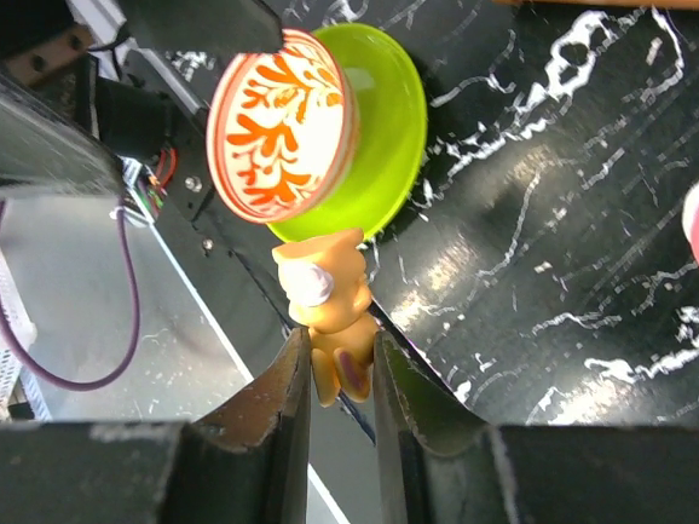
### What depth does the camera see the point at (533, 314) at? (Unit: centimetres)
approximately 25.5 cm

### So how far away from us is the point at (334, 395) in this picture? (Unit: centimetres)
approximately 14.0 cm

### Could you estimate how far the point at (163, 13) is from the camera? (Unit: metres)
approximately 0.190 m

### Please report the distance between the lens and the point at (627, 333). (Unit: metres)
approximately 0.229 m

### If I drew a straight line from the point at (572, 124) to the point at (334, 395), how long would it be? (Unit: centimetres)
approximately 19.4 cm

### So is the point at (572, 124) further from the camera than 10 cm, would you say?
yes

